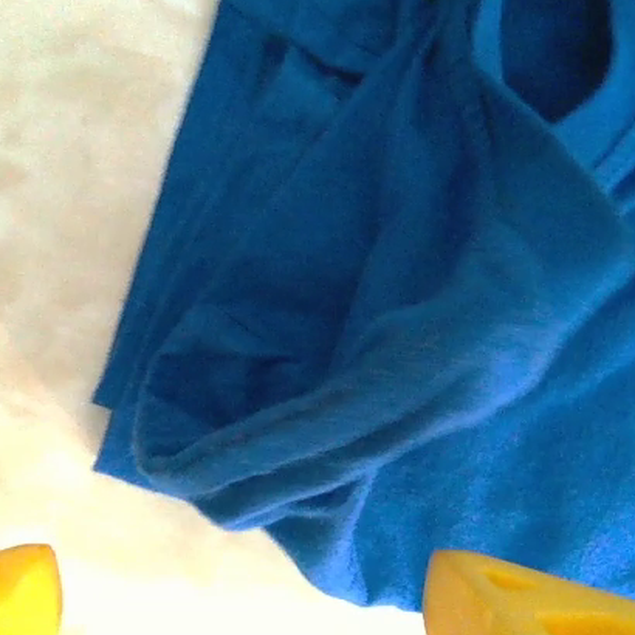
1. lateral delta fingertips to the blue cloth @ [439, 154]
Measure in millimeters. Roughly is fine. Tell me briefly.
Just about 49 millimeters to the right.
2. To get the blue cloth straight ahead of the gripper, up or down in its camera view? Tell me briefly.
Up, in the camera frame.
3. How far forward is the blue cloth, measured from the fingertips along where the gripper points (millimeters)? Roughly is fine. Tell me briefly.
Close to 89 millimeters.
